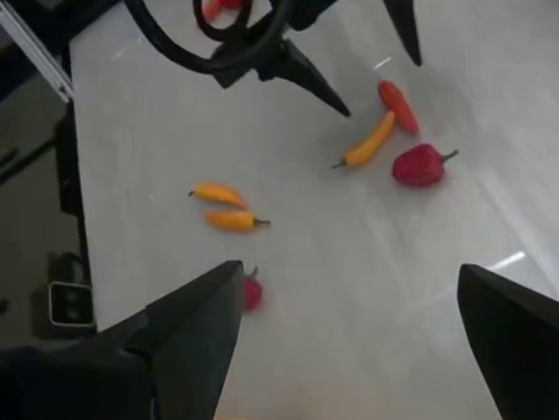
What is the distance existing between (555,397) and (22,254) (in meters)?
0.57

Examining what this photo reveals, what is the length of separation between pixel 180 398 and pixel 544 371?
6.5cm

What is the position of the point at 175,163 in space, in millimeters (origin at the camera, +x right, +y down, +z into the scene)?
(-108, -49, 428)

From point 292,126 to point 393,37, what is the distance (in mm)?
122

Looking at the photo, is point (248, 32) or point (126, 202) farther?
point (126, 202)

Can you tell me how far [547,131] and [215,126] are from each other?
0.30m

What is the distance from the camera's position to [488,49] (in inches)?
11.96

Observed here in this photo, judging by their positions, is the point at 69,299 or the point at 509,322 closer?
the point at 509,322

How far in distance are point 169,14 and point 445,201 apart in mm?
438

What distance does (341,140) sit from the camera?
13.44 inches

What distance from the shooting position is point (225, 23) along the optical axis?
0.47 metres

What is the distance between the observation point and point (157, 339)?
65 mm

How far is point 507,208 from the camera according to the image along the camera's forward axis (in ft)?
0.86

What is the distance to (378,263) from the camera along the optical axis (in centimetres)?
29.2

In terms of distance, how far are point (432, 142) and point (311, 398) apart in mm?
212

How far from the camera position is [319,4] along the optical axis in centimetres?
25.9

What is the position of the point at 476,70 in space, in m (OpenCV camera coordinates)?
(0.158, -0.112, 0.303)

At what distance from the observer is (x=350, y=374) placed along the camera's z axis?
0.909 ft

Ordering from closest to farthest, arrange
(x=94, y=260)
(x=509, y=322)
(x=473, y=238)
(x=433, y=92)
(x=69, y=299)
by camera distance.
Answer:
(x=509, y=322), (x=473, y=238), (x=433, y=92), (x=69, y=299), (x=94, y=260)

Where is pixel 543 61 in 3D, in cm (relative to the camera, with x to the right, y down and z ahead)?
(19.9, -11.2, 28.0)

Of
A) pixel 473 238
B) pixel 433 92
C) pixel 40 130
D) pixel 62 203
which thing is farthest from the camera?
pixel 40 130

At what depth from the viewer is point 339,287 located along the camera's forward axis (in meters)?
0.30
